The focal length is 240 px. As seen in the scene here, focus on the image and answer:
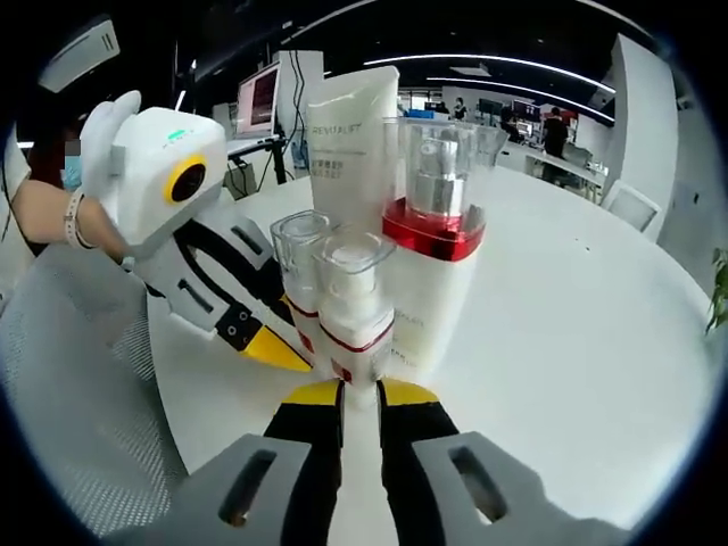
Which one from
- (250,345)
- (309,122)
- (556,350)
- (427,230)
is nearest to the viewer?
(427,230)

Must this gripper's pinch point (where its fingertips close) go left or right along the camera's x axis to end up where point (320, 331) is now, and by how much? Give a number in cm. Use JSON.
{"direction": "left", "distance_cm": 3.0}

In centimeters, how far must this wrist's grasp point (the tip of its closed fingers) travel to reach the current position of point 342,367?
2.8

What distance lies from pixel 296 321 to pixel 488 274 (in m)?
0.233

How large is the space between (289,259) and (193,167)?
64 millimetres

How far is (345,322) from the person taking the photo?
87mm

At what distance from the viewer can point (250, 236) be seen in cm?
15.1

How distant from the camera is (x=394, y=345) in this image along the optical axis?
12.1 centimetres

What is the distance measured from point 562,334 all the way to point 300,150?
4.204 m

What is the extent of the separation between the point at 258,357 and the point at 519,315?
0.235m

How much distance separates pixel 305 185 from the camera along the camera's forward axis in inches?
22.16

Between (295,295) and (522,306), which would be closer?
(295,295)

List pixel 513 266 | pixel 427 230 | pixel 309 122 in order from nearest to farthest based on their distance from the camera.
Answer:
pixel 427 230 < pixel 309 122 < pixel 513 266

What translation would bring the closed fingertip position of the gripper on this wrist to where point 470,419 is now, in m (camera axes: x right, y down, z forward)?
(0.066, 0.047, 0.006)

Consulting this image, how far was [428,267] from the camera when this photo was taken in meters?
0.086

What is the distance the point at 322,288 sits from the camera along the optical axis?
0.090 metres

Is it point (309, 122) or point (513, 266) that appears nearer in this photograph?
point (309, 122)

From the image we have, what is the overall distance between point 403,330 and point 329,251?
0.055m

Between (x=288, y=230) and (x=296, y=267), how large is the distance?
16mm

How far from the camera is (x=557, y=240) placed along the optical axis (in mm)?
324

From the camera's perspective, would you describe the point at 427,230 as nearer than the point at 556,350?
Yes

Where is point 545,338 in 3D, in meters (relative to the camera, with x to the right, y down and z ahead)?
(0.180, 0.063, 0.177)

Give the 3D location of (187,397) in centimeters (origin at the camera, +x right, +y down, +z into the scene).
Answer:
(-14.8, 10.6, 14.5)

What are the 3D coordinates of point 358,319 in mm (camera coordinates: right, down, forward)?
(-1, 16, 87)

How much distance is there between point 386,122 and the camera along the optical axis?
0.261 ft

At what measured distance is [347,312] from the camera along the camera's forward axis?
0.282ft

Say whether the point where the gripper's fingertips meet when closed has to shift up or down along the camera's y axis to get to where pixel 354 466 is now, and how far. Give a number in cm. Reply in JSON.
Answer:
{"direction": "down", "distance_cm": 6.6}
